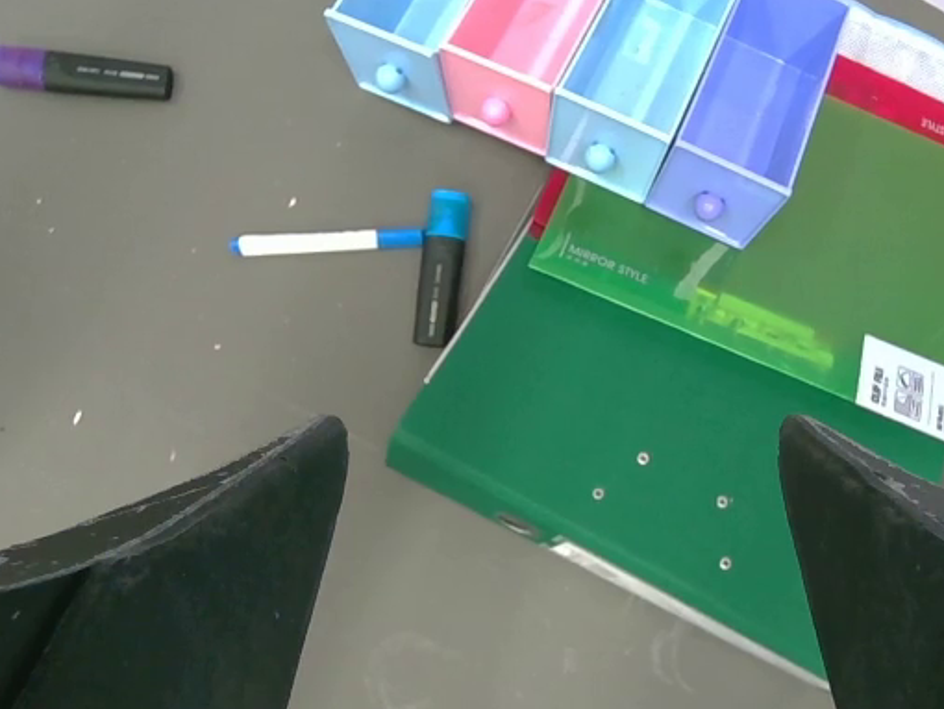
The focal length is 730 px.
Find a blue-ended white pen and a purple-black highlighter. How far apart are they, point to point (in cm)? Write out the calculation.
Blue-ended white pen: pixel (397, 237), depth: about 48.5 cm
Purple-black highlighter: pixel (128, 80), depth: about 47.3 cm
Offset in the image plane: about 20.3 cm
Depth offset = 48.5 - 47.3 = 1.2 cm
Straight-line distance = sqrt(offset in the image plane^2 + depth offset^2) = sqrt(20.3^2 + 1.2^2) = 20.3 cm
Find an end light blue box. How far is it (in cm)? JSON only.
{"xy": [404, 0], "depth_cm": 51.3}
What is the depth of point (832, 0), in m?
0.49
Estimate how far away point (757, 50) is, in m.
0.55
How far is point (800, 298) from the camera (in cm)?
48.6
